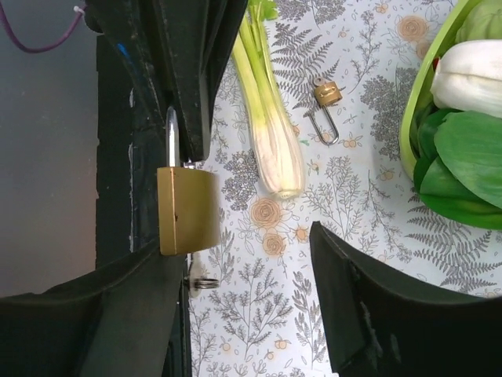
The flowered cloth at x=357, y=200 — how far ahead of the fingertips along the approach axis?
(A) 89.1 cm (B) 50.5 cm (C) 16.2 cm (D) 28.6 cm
C
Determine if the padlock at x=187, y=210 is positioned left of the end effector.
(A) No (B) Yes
B
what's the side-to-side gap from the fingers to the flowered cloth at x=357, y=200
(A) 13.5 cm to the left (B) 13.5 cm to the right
B
